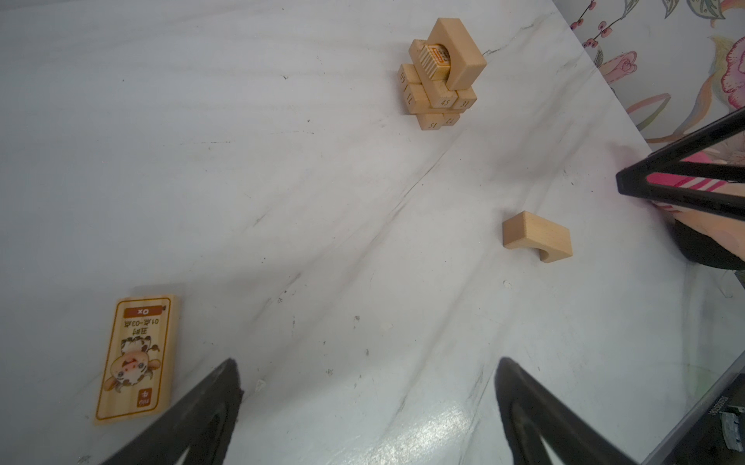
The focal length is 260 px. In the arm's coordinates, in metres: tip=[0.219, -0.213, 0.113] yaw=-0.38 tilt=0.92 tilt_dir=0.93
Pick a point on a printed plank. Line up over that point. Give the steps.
Printed plank: pixel (134, 357)
Where the gripper would land: (320, 362)
Error right in the picture ≈ -0.106 m
Error up in the picture ≈ 0.006 m
Picture right, in the arm's axes = (cos(yaw), sin(yaw)) = (cos(-0.38), sin(-0.38)) = (0.929, -0.371)
Picture up, in the arm's axes = (-sin(yaw), cos(yaw)) = (0.371, 0.929)
Move = error right · picture right + error up · picture up = -0.106 · (0.929, -0.371) + 0.006 · (0.371, 0.929) = (-0.096, 0.045) m
New position = tip + move = (0.219, -0.213) + (-0.096, 0.045) = (0.123, -0.168) m
Distance to move = √((-0.096)² + 0.045²) = 0.106 m
Already lined up (within 0.02 m)? 0.106 ≥ 0.02, so no
